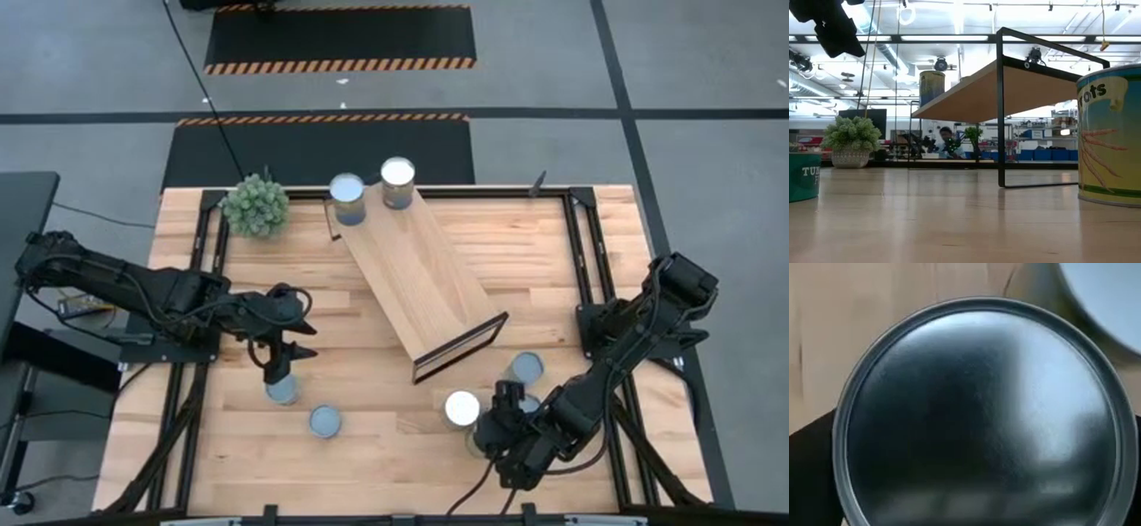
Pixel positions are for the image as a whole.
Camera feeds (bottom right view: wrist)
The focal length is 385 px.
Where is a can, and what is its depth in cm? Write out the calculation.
Location: (983, 430)
Edges: (832, 430), (1136, 430)
Size in pixels = 1136 - 832 = 304 px
Actual size ≈ 6.4 cm
Distance = focal length · actual size / size in pixels = 385 · 6.4 / 304 = 8.1 cm
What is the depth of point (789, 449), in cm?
7.6
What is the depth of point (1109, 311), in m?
0.086
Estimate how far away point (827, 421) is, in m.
0.092
